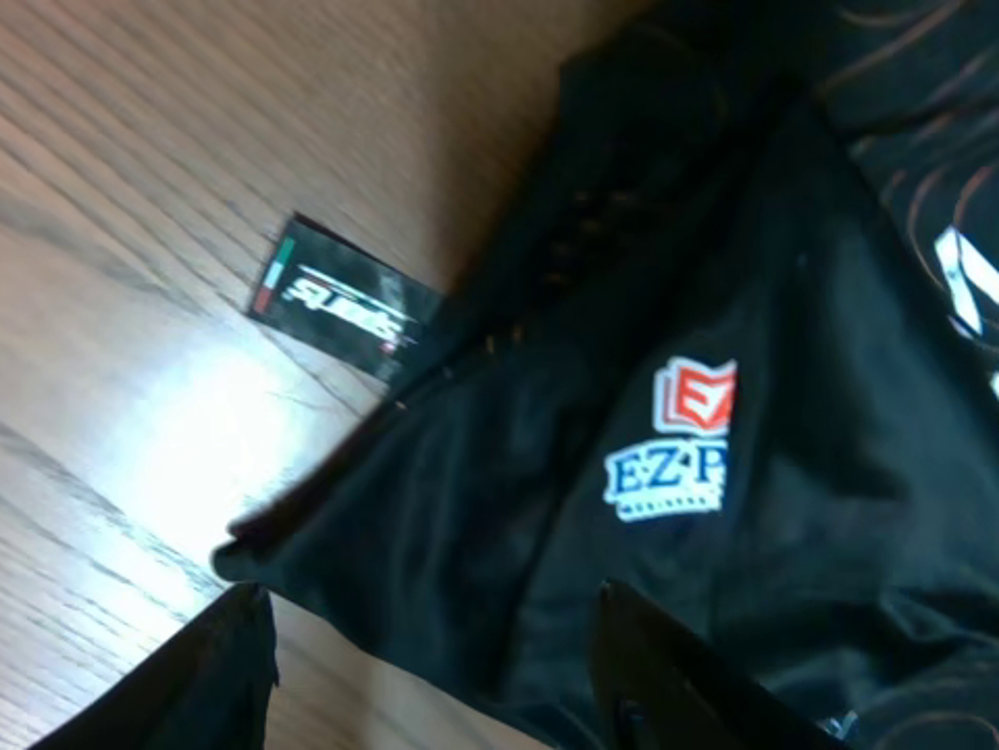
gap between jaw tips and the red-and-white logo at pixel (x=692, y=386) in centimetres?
13.2

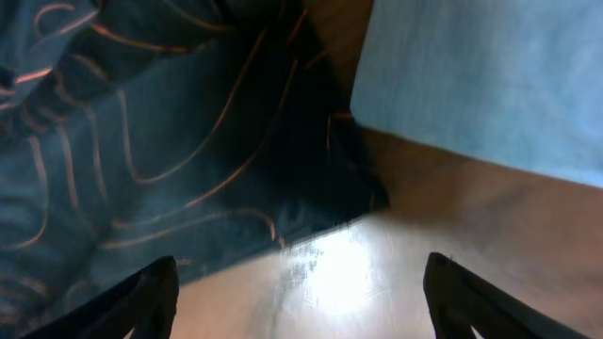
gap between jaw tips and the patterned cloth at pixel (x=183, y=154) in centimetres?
6.8

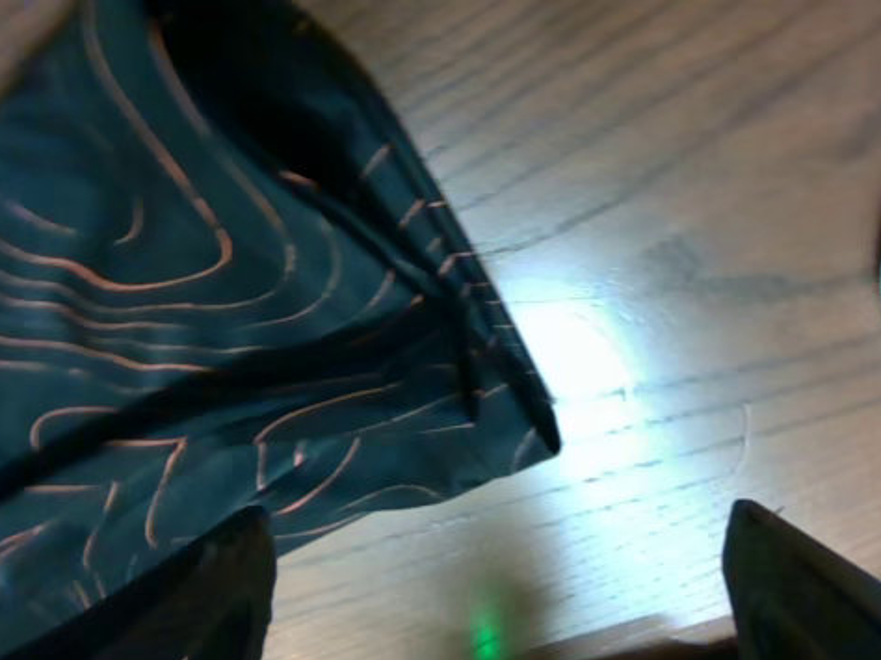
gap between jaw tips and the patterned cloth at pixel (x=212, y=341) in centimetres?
10.8

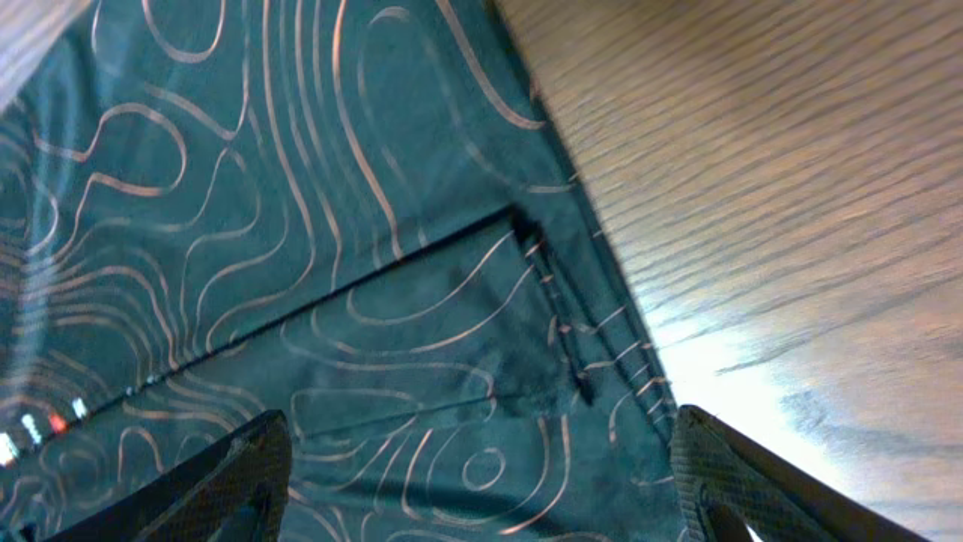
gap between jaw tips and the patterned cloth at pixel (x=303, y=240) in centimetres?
15.2

